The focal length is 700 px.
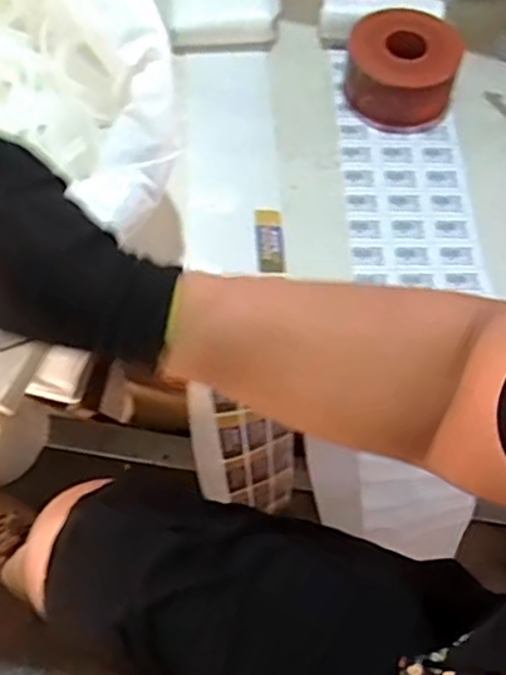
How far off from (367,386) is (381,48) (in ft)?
1.277

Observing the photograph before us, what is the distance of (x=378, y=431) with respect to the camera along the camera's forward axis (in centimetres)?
37.6

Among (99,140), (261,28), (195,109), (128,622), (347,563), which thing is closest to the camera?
(128,622)

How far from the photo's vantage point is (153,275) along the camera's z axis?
15.22 inches

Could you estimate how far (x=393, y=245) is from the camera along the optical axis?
0.577m

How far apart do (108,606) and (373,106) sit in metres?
0.463

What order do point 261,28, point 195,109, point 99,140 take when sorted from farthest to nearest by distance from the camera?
point 261,28 > point 195,109 > point 99,140

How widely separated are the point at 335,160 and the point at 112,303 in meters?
0.321

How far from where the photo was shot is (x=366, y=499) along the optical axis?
0.627 metres

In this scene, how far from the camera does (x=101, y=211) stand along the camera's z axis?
1.566 feet

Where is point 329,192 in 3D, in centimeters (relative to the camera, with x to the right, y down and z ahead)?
(6.4, -12.1, 59.9)

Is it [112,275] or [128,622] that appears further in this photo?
[128,622]

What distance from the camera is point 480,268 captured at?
55.9 cm

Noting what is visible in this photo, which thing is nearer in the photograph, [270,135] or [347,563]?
[347,563]

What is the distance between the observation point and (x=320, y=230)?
1.897 ft

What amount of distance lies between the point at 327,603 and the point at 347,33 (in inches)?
20.26

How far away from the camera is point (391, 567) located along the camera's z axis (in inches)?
19.56

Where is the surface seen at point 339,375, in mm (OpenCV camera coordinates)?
(45, 20, 366)

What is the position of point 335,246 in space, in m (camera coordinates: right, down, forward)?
(0.067, -0.072, 0.571)

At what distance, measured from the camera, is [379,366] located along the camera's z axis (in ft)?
1.192

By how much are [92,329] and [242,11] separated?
45.6 cm

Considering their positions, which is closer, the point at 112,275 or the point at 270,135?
the point at 112,275

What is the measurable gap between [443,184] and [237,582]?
0.371m
